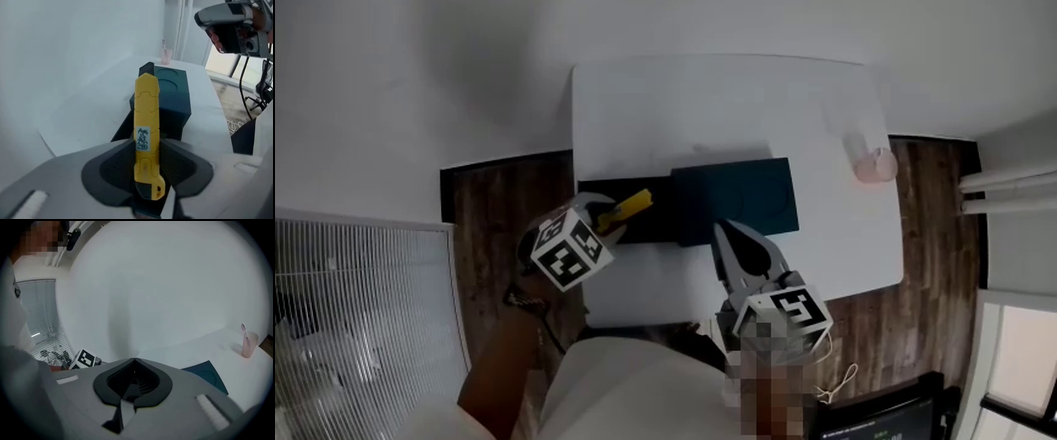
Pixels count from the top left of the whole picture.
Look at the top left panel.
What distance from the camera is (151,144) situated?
10.6 cm

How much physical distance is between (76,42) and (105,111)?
0.29 m

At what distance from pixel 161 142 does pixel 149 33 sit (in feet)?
3.54

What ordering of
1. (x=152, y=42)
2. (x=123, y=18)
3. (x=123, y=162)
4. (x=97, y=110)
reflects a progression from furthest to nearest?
(x=152, y=42) > (x=123, y=18) > (x=97, y=110) > (x=123, y=162)

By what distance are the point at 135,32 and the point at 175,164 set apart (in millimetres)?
793

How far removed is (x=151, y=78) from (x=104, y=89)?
29.9 cm

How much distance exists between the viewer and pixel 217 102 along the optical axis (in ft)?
0.84

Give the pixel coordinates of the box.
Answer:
(169, 101)

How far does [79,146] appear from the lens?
0.712 ft

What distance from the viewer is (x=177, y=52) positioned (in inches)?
49.83

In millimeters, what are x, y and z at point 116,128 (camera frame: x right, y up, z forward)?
(-55, -50, 242)

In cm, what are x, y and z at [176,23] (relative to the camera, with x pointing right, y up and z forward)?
(59.7, 134.4, 93.2)

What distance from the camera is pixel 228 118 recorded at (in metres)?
1.00

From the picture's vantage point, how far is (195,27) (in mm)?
872

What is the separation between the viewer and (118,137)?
204 mm

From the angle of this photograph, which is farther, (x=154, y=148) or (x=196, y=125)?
(x=196, y=125)

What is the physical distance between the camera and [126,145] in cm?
9.8

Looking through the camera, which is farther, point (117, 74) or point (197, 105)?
point (117, 74)
